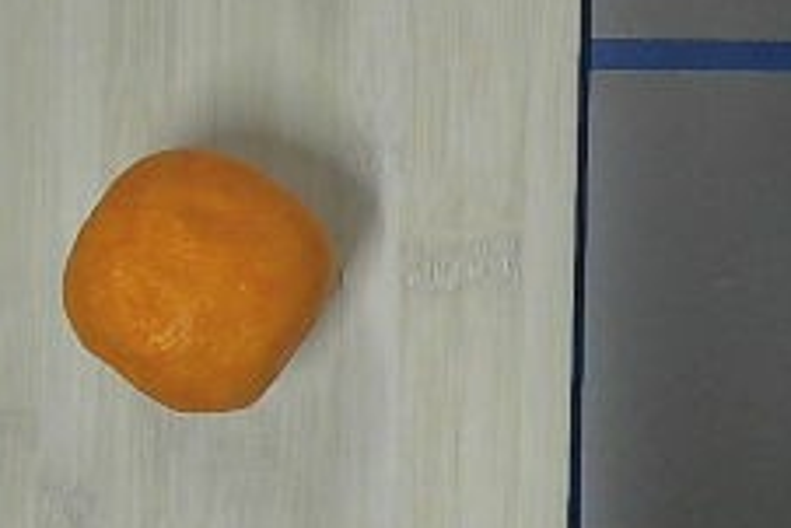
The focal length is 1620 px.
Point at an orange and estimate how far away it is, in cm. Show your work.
Pixel: (197, 274)
Edges: (122, 380), (270, 176)
Size in pixels = √((270 − 122)² + (380 − 176)²) = 252 px
Actual size ≈ 7.0 cm
Distance from the camera = focal length × actual size / size in pixels = 1620 × 7.0 / 252 = 45.0 cm
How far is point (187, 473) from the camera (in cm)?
51.9
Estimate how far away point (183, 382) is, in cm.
45.2
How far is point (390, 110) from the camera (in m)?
0.513
